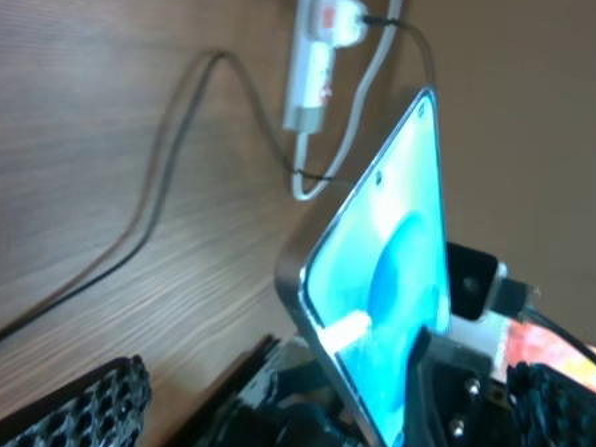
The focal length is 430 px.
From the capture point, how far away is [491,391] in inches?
7.28

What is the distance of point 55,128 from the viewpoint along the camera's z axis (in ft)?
0.835

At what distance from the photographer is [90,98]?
10.53 inches

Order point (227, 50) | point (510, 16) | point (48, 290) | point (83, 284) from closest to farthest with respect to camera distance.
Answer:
point (48, 290) < point (83, 284) < point (227, 50) < point (510, 16)

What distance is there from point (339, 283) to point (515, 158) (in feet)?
2.532

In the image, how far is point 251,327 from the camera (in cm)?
57.4

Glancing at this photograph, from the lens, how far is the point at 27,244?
0.858 feet

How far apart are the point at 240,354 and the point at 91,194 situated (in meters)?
0.343

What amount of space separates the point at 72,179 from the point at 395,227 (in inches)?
9.01

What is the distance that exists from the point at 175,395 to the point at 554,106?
72.1cm

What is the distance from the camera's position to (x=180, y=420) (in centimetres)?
48.4

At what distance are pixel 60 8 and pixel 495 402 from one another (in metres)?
0.292

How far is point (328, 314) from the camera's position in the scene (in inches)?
3.89

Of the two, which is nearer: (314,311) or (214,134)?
(314,311)

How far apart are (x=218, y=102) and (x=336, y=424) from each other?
368 mm

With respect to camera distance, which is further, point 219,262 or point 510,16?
point 510,16

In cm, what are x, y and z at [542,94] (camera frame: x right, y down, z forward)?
(41.7, -22.2, 70.2)

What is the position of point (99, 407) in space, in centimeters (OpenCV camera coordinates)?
(-3.6, 3.4, 8.2)

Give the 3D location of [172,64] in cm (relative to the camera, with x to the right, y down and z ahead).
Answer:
(-8.8, -11.3, 31.7)

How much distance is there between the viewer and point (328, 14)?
0.417 m

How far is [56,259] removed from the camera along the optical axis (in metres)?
0.282

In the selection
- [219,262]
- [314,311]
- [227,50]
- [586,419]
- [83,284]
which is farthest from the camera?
[219,262]
